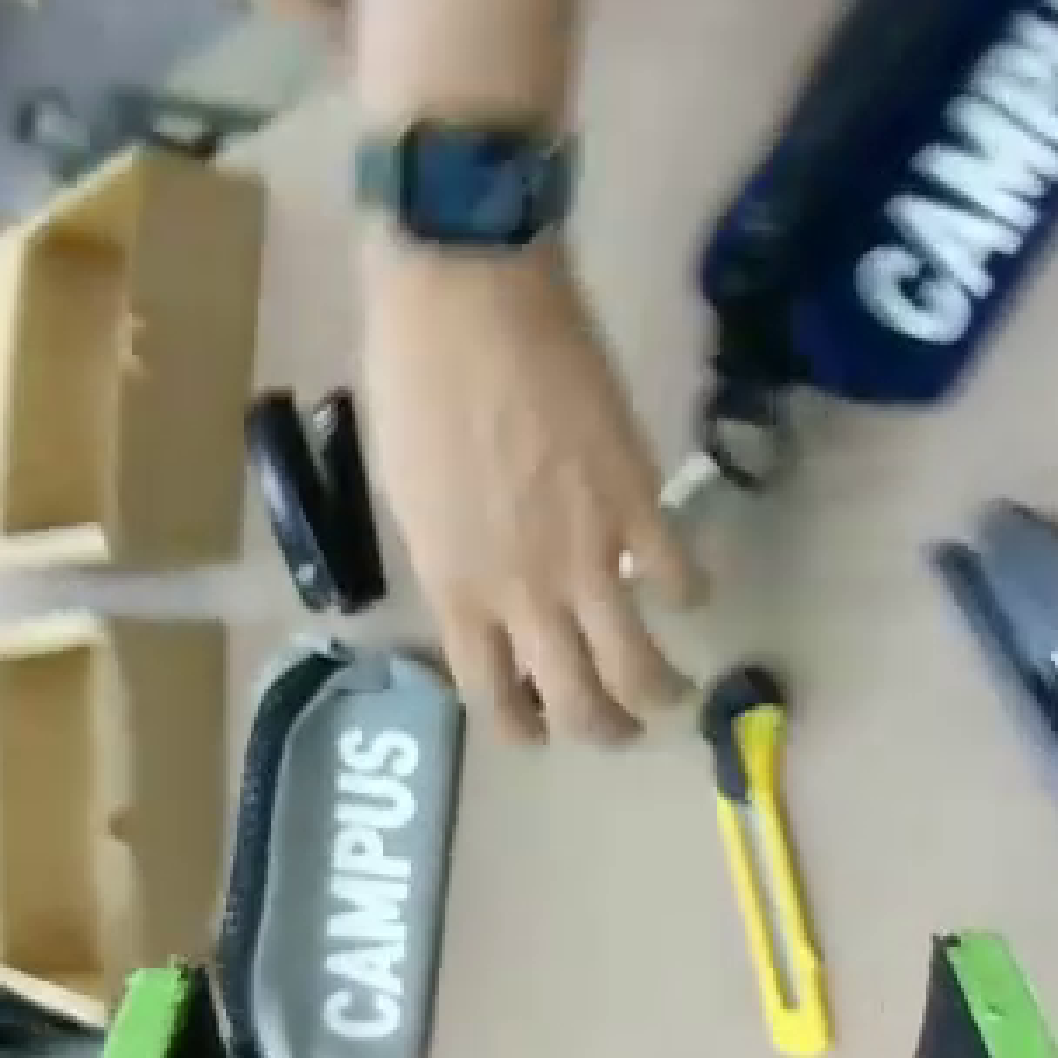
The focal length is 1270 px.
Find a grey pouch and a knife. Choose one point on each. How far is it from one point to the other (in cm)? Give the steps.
Grey pouch: at (346, 861), depth: about 58.8 cm
Knife: at (770, 882), depth: about 46.1 cm
Offset in the image plane: about 17.3 cm
Depth offset = 58.8 - 46.1 = 12.7 cm
Straight-line distance = sqrt(offset in the image plane^2 + depth offset^2) = sqrt(17.3^2 + 12.7^2) = 21.5 cm
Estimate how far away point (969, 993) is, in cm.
13.1
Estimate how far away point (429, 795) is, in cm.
58.4
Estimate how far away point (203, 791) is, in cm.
73.7
